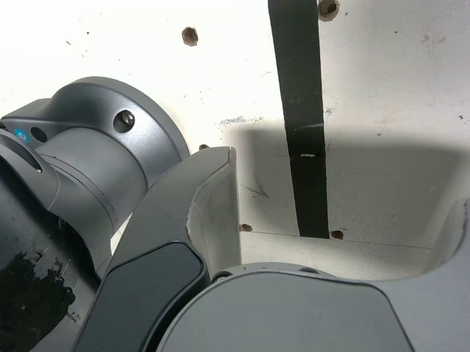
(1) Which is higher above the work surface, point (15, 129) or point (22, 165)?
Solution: point (22, 165)
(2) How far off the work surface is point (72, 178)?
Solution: 0.059 m
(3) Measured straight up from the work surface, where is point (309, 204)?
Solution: 0.000 m
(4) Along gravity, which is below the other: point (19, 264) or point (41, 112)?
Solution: point (41, 112)
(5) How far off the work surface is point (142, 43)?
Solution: 0.000 m
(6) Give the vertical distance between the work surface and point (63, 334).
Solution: 0.109 m
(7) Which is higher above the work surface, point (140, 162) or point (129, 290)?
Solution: point (129, 290)
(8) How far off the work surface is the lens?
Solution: 0.138 m
